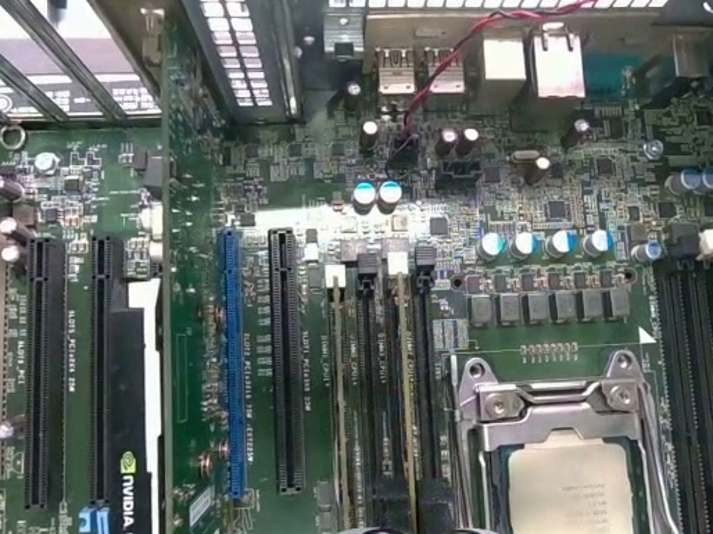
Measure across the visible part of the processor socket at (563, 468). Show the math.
Real size ≈ 7.5 cm
Endpoints: (457, 472), (662, 465)
Size in the image = √((662 − 457)² + (472 − 465)²) = 205 px
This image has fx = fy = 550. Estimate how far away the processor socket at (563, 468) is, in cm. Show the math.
Depth = focal length × real size / size in the image = 550 × 7.5 / 205 = 20.1 cm
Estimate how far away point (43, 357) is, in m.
0.18
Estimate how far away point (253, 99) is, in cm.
18.7
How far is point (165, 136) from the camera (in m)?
0.13
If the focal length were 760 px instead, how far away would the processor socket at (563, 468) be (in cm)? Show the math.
Depth = focal length × real size / size in the image = 760 × 7.5 / 205 = 27.8 cm
